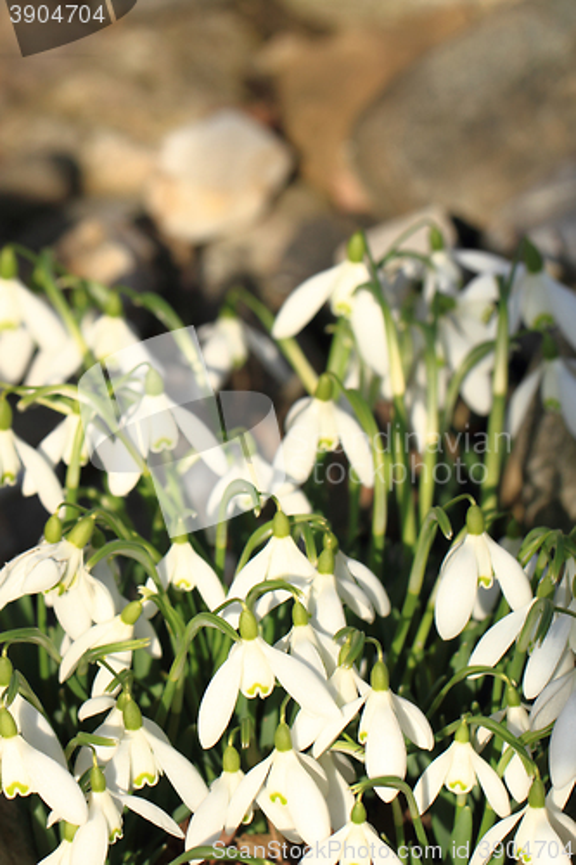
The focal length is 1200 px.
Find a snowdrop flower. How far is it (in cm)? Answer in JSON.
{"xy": [258, 682], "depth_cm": 27.2}
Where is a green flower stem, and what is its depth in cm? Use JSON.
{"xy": [398, 416], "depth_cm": 34.8}
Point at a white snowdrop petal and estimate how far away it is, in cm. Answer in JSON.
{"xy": [220, 699], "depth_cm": 27.3}
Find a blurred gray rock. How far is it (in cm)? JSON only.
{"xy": [217, 177], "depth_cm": 77.4}
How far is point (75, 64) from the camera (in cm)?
90.5
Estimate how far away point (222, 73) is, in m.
0.952
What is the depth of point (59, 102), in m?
0.881
